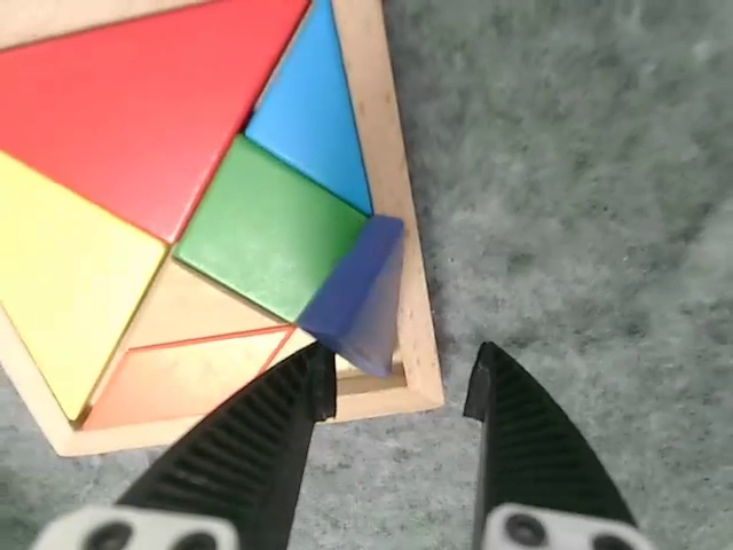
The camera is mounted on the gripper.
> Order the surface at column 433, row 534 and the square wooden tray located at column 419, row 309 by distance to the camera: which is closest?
the square wooden tray located at column 419, row 309
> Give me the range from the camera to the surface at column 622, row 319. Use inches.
approx. 5.8 in
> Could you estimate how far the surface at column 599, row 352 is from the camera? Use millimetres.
approx. 152 mm
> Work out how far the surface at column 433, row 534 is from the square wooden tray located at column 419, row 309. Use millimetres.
approx. 100 mm
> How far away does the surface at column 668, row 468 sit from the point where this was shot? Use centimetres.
approx. 17.0 cm
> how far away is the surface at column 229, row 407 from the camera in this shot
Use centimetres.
approx. 10.0 cm
